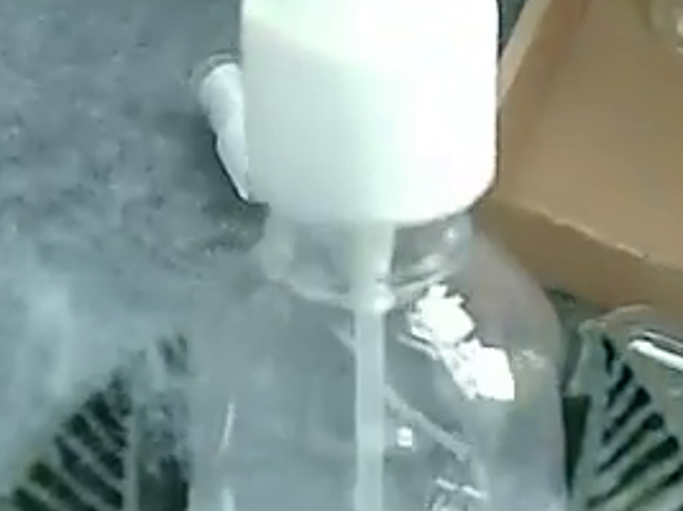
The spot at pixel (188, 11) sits three hundred sixty-seven millimetres from the camera.
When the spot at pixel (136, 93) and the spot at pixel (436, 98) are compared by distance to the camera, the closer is the spot at pixel (436, 98).
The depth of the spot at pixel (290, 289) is one hundred fifteen millimetres.
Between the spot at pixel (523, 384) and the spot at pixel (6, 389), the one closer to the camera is the spot at pixel (523, 384).
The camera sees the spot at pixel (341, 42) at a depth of one hundred millimetres.
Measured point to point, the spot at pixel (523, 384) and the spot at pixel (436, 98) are thirty-two millimetres apart.
